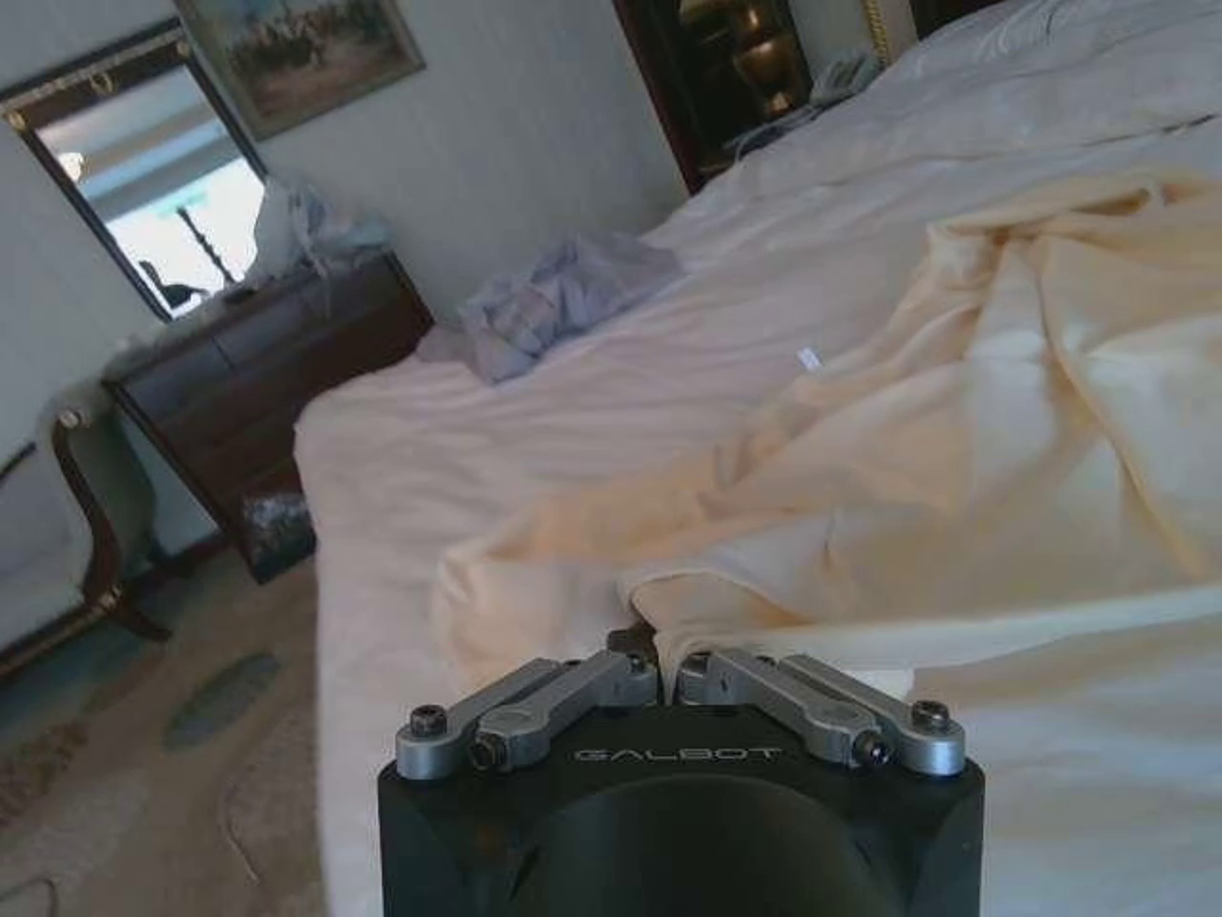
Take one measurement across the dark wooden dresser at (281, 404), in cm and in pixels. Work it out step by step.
Actual span: about 113.5 cm
Edges: (184, 480), (418, 298)
Apparent span = sqrt((418 - 184)^2 + (480 - 298)^2) = 296 px
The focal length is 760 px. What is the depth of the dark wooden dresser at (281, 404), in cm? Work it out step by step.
Distance = focal length * actual span / apparent span = 760 * 113.5 / 296 = 291.4 cm
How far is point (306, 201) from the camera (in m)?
2.846
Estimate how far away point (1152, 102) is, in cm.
84.0
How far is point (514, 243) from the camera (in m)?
3.636
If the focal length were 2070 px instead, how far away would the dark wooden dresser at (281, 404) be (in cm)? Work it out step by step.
Distance = focal length * actual span / apparent span = 2070 * 113.5 / 296 = 793.7 cm
